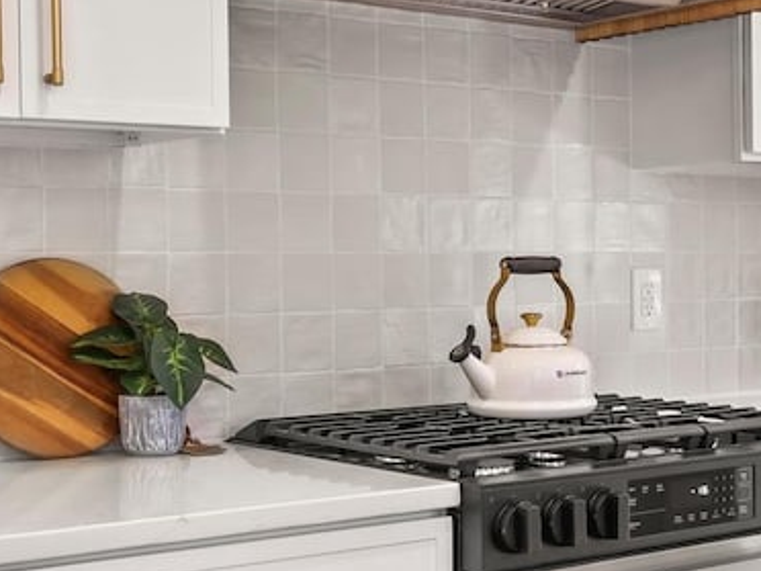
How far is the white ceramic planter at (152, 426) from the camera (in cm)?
245.3
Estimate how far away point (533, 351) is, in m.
2.646
